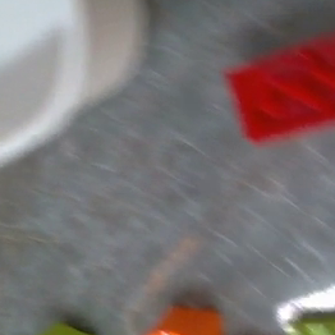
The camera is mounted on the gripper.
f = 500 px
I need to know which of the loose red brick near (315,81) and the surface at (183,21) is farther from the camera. surface at (183,21)
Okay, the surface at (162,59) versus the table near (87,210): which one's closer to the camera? surface at (162,59)
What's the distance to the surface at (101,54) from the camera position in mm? 197
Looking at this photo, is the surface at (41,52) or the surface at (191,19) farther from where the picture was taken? surface at (41,52)
